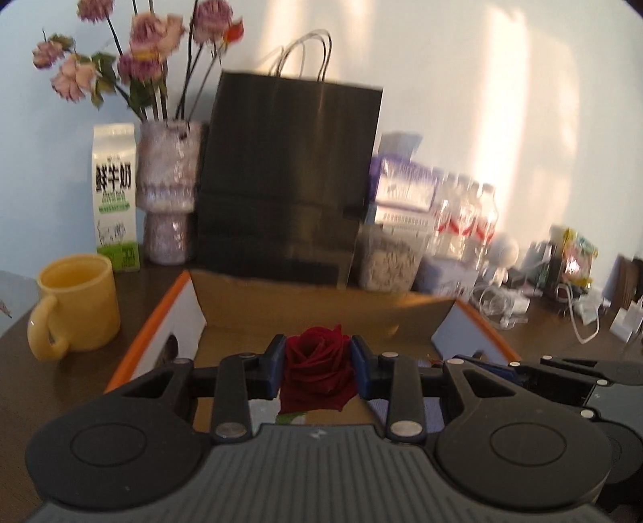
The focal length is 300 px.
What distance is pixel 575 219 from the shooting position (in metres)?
0.620

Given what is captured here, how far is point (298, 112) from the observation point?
1.328ft

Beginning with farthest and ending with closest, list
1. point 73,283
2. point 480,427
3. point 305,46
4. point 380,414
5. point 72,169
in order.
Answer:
1. point 72,169
2. point 305,46
3. point 73,283
4. point 380,414
5. point 480,427

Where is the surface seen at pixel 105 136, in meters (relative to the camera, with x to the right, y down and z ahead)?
(-0.323, -0.199, 0.333)

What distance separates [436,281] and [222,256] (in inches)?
14.31

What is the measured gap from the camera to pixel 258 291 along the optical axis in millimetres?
318

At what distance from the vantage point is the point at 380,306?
342 millimetres

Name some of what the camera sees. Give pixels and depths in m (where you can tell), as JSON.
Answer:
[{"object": "vase", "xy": [169, 193], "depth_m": 0.416}, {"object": "soft dark-red rose bloom", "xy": [318, 372], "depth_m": 0.133}, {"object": "open cardboard box", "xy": [322, 310], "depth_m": 0.335}, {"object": "yellow mug", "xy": [76, 306], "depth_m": 0.219}, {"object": "black paper bag", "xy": [285, 181], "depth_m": 0.438}, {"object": "dark wooden table", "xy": [60, 374]}]

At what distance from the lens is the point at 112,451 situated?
0.042 metres

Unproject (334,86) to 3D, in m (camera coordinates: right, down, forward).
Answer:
(0.022, -0.273, 0.391)

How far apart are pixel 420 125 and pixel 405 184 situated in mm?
190

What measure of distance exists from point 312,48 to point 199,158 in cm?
29.1

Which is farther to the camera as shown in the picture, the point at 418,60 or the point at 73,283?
the point at 418,60

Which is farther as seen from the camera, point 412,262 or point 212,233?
point 412,262

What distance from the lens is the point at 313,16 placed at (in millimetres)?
417

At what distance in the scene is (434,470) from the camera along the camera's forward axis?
4.5 cm

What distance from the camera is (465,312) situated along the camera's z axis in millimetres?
329

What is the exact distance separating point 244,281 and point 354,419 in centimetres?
18.1
